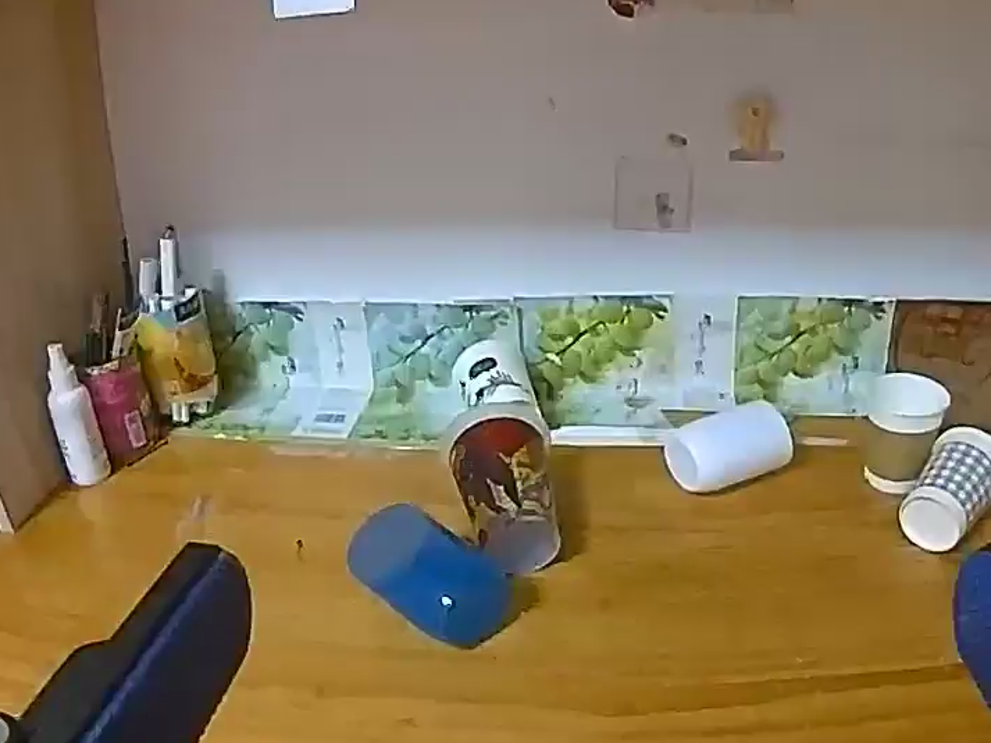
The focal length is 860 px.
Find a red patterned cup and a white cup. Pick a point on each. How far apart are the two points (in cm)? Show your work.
Red patterned cup: pixel (509, 491), depth: about 61.4 cm
White cup: pixel (729, 450), depth: about 67.7 cm
Difference across the image: about 17.2 cm
Depth difference = 67.7 - 61.4 = 6.3 cm
Total distance = sqrt(difference across the image^2 + depth difference^2) = sqrt(17.2^2 + 6.3^2) = 18.3 cm
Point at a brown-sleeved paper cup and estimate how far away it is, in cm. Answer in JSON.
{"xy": [905, 429], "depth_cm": 64.9}
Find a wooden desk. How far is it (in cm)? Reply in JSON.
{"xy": [662, 714], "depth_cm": 47.2}
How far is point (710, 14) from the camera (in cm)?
71.4
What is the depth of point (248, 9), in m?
0.727
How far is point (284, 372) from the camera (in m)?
0.865
